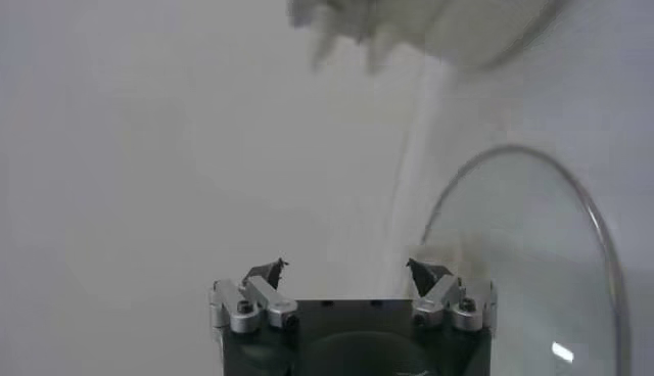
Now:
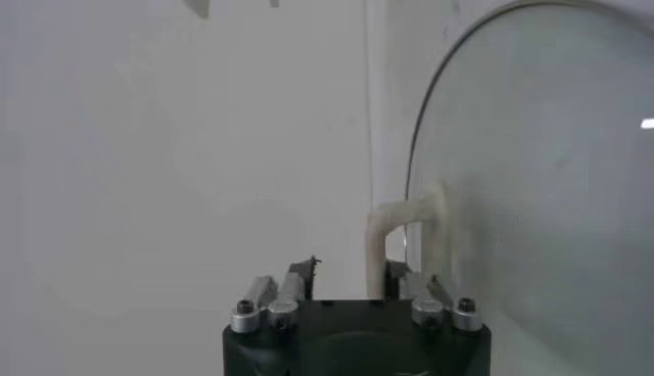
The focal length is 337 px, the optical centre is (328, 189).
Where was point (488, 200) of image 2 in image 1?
[488, 258]
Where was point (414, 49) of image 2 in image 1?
[457, 132]
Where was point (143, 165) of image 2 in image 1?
[209, 152]
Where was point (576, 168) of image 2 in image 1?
[544, 254]
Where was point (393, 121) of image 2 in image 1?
[425, 175]
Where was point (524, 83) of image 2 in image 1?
[528, 194]
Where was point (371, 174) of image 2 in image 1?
[391, 208]
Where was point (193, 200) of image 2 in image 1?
[241, 192]
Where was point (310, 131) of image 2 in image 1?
[351, 160]
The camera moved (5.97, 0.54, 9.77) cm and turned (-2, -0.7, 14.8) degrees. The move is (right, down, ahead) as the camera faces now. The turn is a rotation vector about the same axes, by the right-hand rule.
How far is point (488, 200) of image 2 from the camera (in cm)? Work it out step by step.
In image 1: (488, 258)
Lens distortion: small
With the camera's turn undone = (488, 258) rotated by (2, 0.7, -14.8) degrees = (503, 203)
Shift in x = 503 - 488 = 15 px
Pixels from centre = 503 - 328 = 175 px
Depth = (focal length * move right - pixels from centre * move ahead) / shift = (337 * 5.97 - 175 * 9.77) / 15 = (2011.89 - 1709.75) / 15 = 302.14 / 15 = 20.1 cm
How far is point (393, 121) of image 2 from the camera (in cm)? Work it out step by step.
In image 1: (425, 175)
Lens distortion: small
With the camera's turn undone = (425, 175) rotated by (2, 0.7, -14.8) degrees = (421, 138)
Shift in x = 421 - 393 = 28 px
Pixels from centre = 421 - 328 = 93 px
Depth = (focal length * move right - pixels from centre * move ahead) / shift = (337 * 5.97 - 93 * 9.77) / 28 = (2011.89 - 908.61) / 28 = 1103.28 / 28 = 39.4 cm
